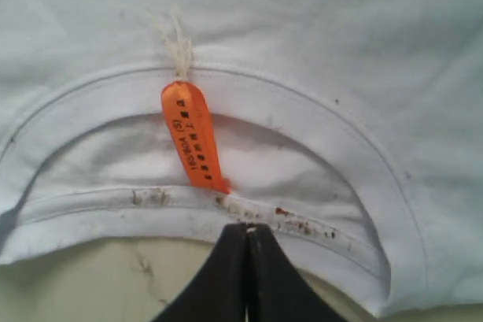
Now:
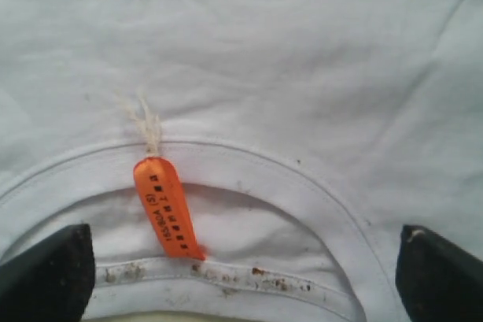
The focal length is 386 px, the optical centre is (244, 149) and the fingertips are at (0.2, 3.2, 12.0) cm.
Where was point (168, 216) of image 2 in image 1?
[194, 145]
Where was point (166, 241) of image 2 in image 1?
[191, 169]
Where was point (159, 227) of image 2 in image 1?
[184, 155]
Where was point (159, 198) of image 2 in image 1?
[185, 125]
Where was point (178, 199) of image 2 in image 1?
[206, 129]
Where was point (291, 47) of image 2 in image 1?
out of view
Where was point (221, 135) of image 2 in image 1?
[255, 66]
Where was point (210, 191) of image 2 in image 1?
[239, 125]
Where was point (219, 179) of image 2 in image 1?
[250, 113]
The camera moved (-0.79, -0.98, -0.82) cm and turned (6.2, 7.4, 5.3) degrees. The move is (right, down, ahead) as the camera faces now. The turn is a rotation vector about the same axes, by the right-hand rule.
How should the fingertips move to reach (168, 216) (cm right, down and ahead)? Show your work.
In image 1: (194, 145)
Lens distortion: small
Without the rotation = (194, 145) rotated by (-6.2, -7.4, -5.3) degrees = (144, 194)
Disparity in x = 144 - 168 = -24 px
Pixels from centre = 144 - 244 = -100 px
Depth = (focal length · move right - pixels from centre · move ahead) / disparity = (386 · (-0.79) - (-100) · (-0.82)) / (-24) = (-304.94 - 82) / (-24) = -386.94 / (-24) = 16.1 cm
Right of the camera = (x - centre x) · depth / focal length = (168 - 244) · 16.1 / 386 = -3.2 cm
Down from the camera = (y - centre y) · depth / focal length = (216 - 149) · 16.1 / 386 = 2.8 cm
Offset = (right, down, depth) - fingertips = (-3.2, 2.8, 16.1) - (0.2, 3.2, 12.0) = (-3.4, -0.4, 4.1) cm
Between the fingers? no
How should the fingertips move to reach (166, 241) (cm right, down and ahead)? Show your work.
In image 1: (191, 169)
Lens distortion: small
Without the rotation = (191, 169) rotated by (-6.2, -7.4, -5.3) degrees = (142, 220)
Disparity in x = 142 - 166 = -24 px
Pixels from centre = 142 - 244 = -102 px
Depth = (focal length · move right - pixels from centre · move ahead) / disparity = (386 · (-0.79) - (-102) · (-0.82)) / (-24) = (-304.94 - 83.64) / (-24) = -388.58 / (-24) = 16.2 cm
Right of the camera = (x - centre x) · depth / focal length = (166 - 244) · 16.2 / 386 = -3.3 cm
Down from the camera = (y - centre y) · depth / focal length = (241 - 149) · 16.2 / 386 = 3.9 cm
Offset = (right, down, depth) - fingertips = (-3.3, 3.9, 16.2) - (0.2, 3.2, 12.0) = (-3.5, 0.7, 4.2) cm
Between the fingers? no
